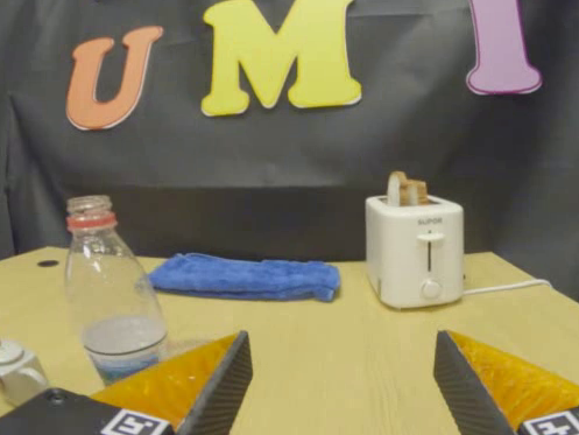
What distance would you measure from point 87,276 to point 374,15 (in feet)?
2.392

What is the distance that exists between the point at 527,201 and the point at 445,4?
0.480m

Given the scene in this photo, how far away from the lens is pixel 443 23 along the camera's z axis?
0.588 meters

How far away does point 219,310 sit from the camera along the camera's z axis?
0.566 meters

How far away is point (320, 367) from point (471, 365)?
12.11 inches

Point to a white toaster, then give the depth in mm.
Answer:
[415, 250], 484 mm

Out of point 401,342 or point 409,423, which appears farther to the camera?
point 401,342

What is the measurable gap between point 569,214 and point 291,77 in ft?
2.114

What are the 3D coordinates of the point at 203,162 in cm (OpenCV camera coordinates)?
(-19.2, -13.2, 79.9)

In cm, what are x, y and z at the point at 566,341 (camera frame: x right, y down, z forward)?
(30.9, 17.8, 32.4)

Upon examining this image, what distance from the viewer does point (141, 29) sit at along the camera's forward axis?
0.840 m

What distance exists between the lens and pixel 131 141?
0.854m

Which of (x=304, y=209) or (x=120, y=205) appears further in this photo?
(x=120, y=205)

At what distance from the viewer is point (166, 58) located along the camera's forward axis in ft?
2.678

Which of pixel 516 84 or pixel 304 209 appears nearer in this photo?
pixel 516 84

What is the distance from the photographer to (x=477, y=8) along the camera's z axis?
0.553 m

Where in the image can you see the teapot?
(13, 370)

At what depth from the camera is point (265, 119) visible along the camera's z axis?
0.747 meters

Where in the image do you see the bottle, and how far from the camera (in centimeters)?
(110, 290), 19.8 centimeters

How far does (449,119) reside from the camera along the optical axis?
0.626m
